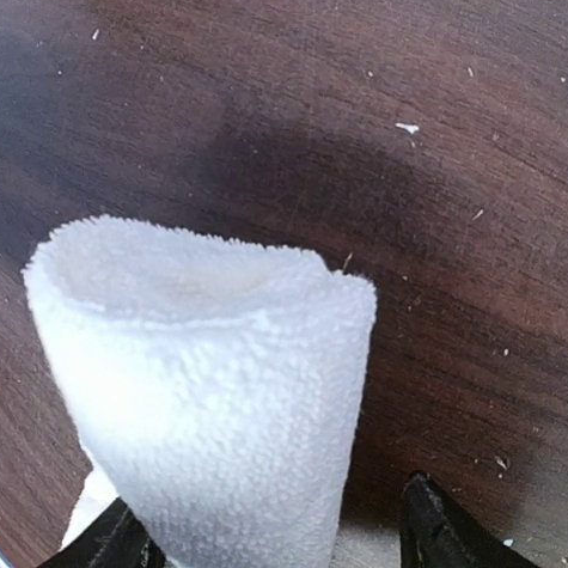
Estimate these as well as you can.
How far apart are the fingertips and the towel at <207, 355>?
6.3 centimeters
